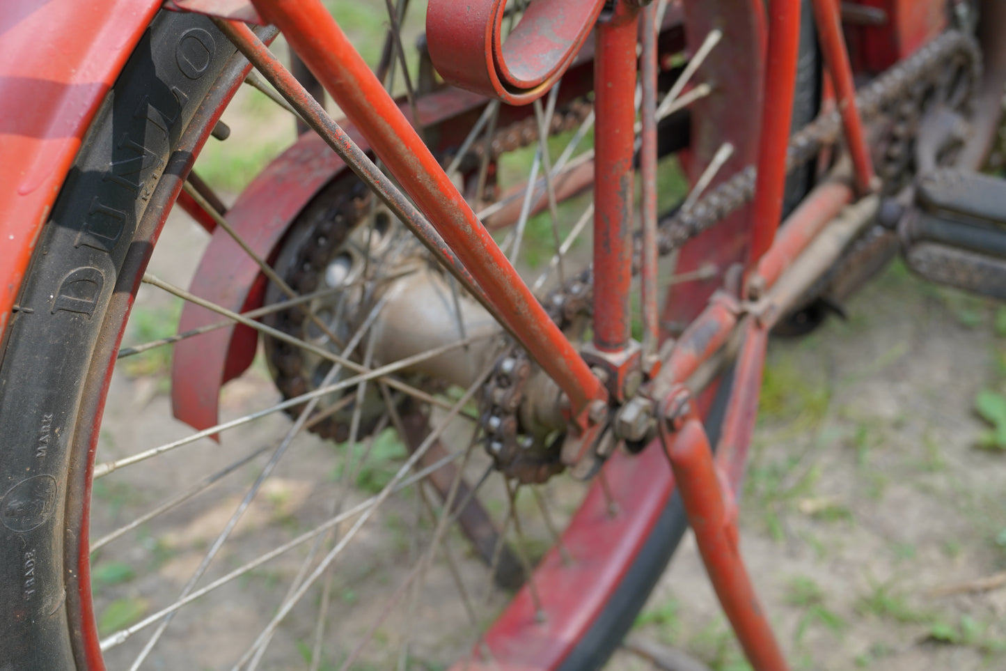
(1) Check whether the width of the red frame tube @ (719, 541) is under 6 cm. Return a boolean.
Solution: true
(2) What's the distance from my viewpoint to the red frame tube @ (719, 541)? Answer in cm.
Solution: approx. 83.6 cm
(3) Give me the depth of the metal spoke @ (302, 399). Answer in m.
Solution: approx. 0.768 m
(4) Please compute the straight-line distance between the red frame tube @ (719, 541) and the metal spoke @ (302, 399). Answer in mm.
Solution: approx. 267 mm
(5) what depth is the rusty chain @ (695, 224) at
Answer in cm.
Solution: approx. 93.7 cm
